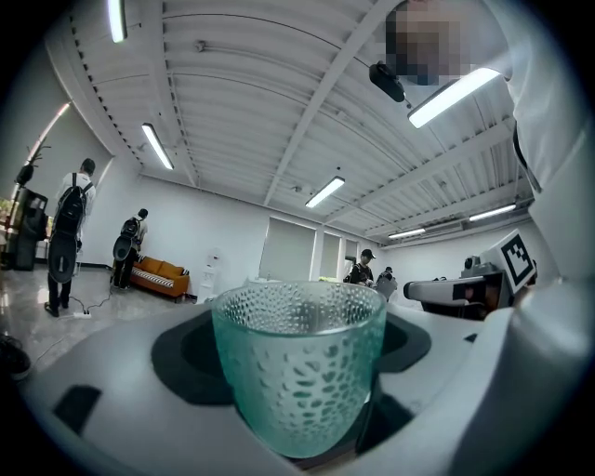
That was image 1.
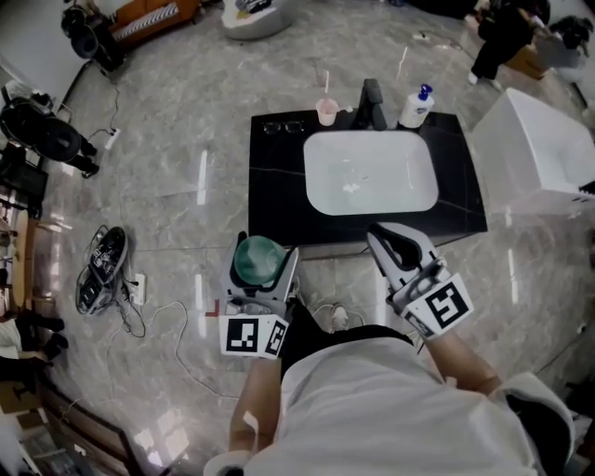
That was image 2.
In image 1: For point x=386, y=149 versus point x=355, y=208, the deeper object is point x=355, y=208.
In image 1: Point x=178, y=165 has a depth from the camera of 8.0 feet.
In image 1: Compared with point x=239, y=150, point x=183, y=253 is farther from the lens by 2.3 feet.
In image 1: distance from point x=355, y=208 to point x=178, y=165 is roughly 13.8 feet
